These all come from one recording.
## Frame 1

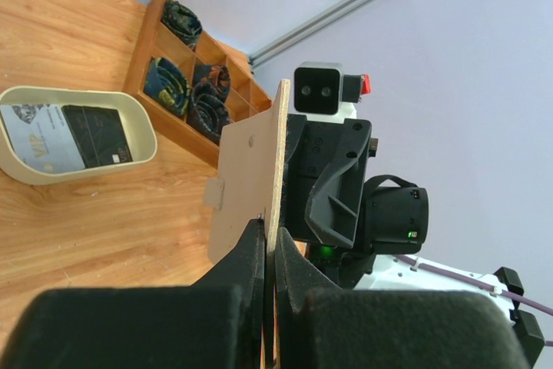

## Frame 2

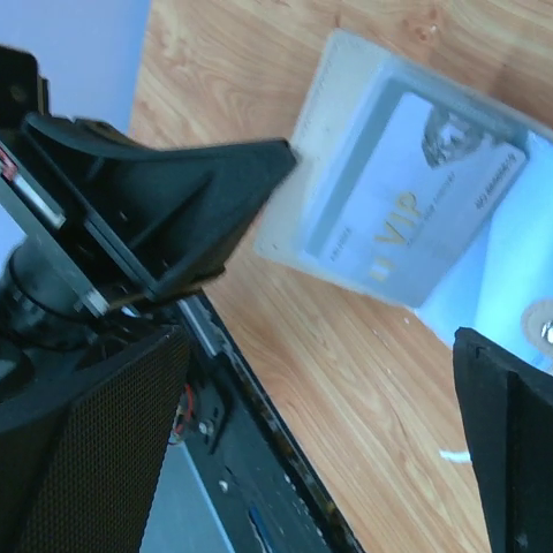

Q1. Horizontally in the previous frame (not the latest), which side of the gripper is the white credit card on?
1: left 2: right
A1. 1: left

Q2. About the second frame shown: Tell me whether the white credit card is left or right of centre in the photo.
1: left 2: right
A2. 2: right

